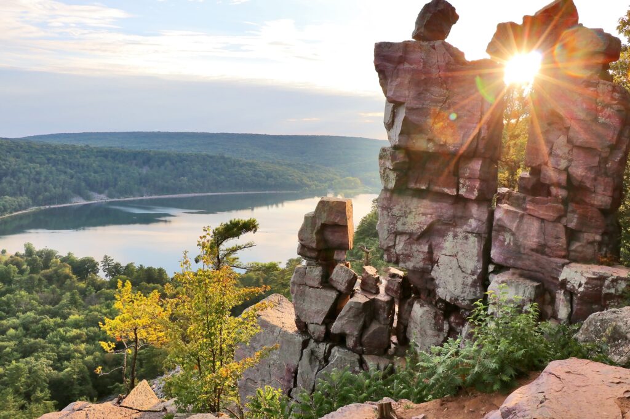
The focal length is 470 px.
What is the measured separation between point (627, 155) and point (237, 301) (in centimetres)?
1109

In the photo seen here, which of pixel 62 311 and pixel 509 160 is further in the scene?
pixel 62 311

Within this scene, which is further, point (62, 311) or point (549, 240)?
point (62, 311)

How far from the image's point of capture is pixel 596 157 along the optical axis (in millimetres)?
12719

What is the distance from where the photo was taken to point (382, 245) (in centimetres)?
1655

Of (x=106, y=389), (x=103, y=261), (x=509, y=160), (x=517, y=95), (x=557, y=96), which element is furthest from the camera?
(x=103, y=261)

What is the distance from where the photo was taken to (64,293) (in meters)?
57.6

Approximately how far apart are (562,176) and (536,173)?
33.6 inches

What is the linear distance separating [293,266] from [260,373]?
97.2 feet

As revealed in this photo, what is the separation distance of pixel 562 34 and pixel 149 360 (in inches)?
1474

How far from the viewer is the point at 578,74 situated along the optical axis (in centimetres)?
1277

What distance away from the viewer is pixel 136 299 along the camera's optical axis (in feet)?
65.1

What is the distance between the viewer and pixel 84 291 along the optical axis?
58531 mm

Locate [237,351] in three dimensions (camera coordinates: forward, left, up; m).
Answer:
(18.89, 3.11, -5.70)

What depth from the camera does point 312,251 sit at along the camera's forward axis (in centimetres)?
1761

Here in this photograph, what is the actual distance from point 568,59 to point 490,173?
3.86m

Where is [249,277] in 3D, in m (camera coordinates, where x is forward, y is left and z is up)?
(49.97, 6.98, -7.21)

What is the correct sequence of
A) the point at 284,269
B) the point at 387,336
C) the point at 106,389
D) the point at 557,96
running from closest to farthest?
the point at 557,96 < the point at 387,336 < the point at 106,389 < the point at 284,269

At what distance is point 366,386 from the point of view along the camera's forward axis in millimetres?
11680

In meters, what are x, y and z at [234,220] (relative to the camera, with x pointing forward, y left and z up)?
(22.94, 3.96, -0.54)

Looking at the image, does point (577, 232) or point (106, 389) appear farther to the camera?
point (106, 389)

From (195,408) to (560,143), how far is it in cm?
1209

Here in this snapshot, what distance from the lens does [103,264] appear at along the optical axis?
69.2 m
